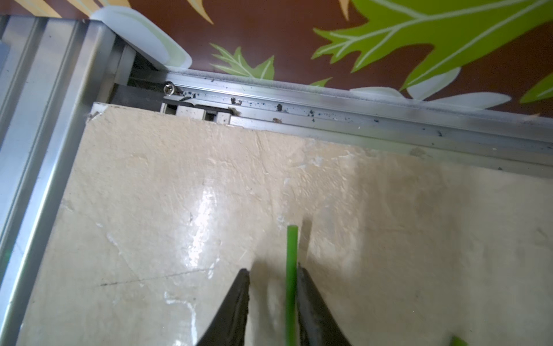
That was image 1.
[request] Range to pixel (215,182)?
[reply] Approx. 11.0 centimeters
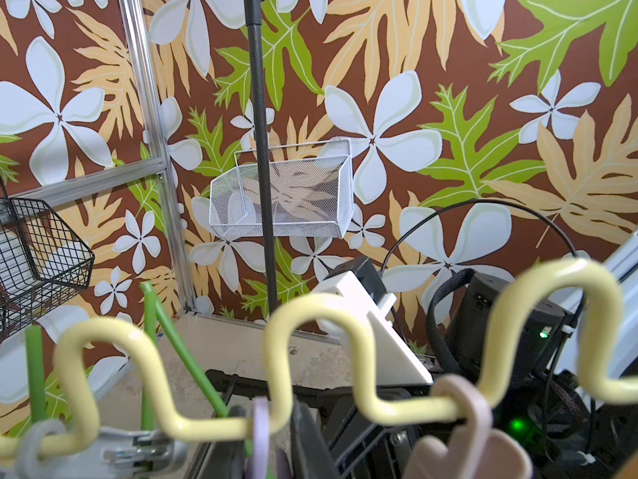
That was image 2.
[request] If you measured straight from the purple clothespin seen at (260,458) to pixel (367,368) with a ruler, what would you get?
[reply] Approx. 3.5 centimeters
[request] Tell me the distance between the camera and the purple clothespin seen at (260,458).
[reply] Approx. 7.0 centimeters
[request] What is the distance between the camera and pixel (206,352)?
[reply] Approx. 68.6 centimeters
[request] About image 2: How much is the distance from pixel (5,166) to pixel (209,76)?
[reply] Approx. 40.0 centimeters
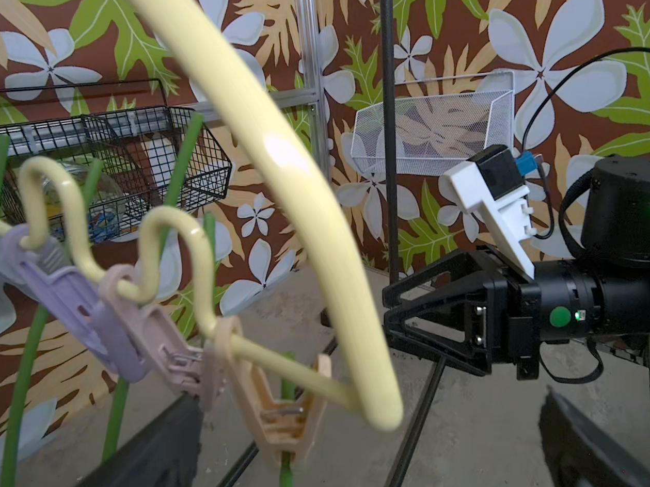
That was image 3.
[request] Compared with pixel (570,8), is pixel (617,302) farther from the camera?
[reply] No
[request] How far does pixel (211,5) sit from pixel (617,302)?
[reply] Approx. 71.4 centimeters
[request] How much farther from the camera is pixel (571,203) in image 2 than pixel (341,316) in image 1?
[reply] 48.6 centimeters
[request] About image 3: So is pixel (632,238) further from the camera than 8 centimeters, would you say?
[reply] Yes
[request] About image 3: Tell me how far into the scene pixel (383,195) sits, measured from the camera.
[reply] Approx. 82.8 centimeters
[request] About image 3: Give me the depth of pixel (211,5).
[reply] Approx. 62.1 centimeters
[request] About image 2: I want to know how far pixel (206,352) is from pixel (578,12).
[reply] Approx. 83.7 centimeters
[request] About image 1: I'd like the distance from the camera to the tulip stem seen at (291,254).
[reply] Approx. 9.6 centimeters
